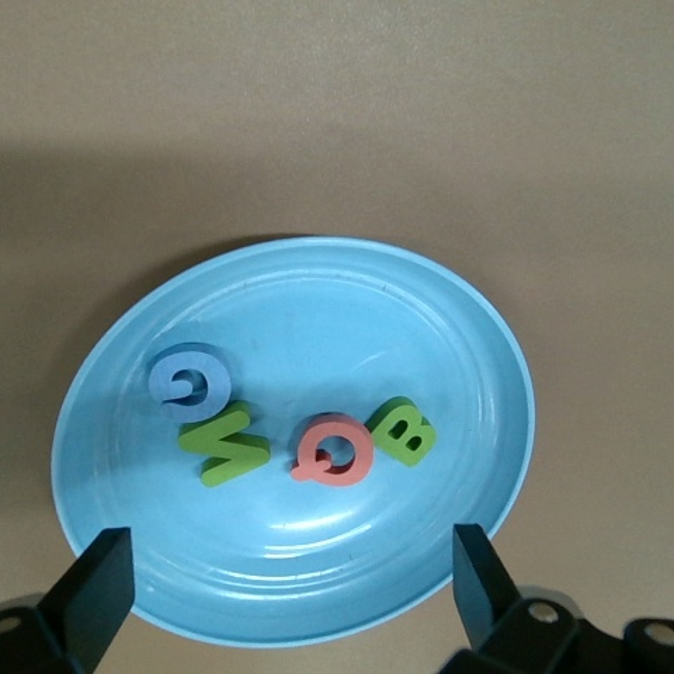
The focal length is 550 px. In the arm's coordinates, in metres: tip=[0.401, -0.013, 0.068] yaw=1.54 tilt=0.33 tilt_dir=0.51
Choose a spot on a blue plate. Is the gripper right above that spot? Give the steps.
Blue plate: at (264, 560)
Going straight down, the gripper lands at: (271, 413)
Gap right in the picture: about -0.008 m
Gap up in the picture: about -0.079 m
Picture right, in the arm's axes = (cos(yaw), sin(yaw)) = (cos(1.54), sin(1.54)) = (0.031, 1.000)
Picture up, in the arm's axes = (-sin(yaw), cos(yaw)) = (-1.000, 0.031)
Move = gap right * picture right + gap up * picture up = -0.008 * (0.031, 1.000) + (-0.079) * (-1.000, 0.031) = (0.079, -0.010) m
New position = tip + move = (0.401, -0.013) + (0.079, -0.010) = (0.480, -0.023) m
Distance to move = sqrt(0.079^2 + (-0.010)^2) = 0.080 m
Lined up (within 0.02 m)? 0.080 >= 0.02, so no
